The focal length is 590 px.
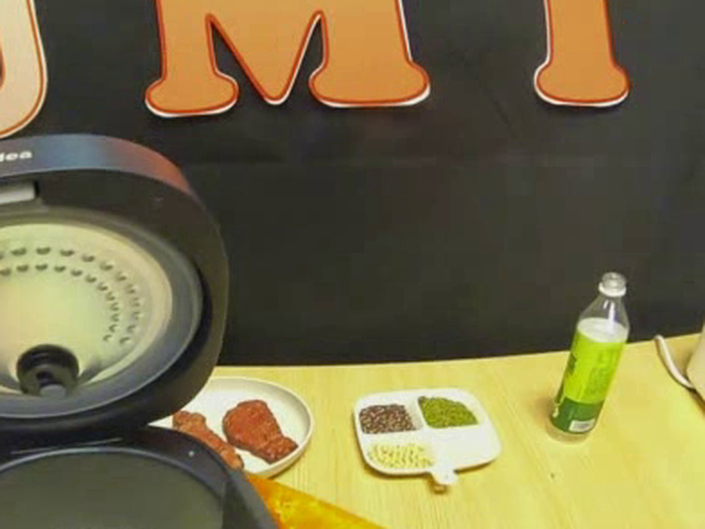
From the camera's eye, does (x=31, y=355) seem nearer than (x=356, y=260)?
Yes

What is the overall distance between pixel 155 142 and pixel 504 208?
0.47 metres

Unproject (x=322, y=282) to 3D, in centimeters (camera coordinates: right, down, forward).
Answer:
(-4.1, 2.7, 78.5)

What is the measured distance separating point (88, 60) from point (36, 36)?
92 millimetres

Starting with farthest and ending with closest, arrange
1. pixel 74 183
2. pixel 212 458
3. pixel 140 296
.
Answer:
pixel 212 458 > pixel 140 296 > pixel 74 183

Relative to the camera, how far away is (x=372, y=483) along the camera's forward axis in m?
0.58

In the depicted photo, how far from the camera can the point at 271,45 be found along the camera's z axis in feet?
2.19

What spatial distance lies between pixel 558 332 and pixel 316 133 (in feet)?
1.54

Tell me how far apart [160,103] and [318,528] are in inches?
27.02

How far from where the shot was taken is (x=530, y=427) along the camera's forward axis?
2.225 ft

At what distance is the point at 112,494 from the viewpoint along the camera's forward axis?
380 mm

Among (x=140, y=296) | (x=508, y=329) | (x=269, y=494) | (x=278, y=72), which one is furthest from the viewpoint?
(x=508, y=329)

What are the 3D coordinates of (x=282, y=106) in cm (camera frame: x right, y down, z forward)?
(-7.7, -22.2, 69.7)

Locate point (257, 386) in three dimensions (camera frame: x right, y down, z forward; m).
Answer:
(-0.117, 0.179, 0.728)

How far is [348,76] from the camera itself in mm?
683

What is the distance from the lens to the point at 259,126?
0.71m

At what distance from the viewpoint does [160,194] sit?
0.26 m

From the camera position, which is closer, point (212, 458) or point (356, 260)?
point (212, 458)

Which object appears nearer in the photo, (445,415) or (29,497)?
(29,497)

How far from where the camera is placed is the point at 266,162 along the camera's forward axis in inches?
28.54

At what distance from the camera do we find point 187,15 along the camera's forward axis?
0.65 meters

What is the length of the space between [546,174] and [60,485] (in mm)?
667

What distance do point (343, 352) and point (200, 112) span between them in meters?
0.42
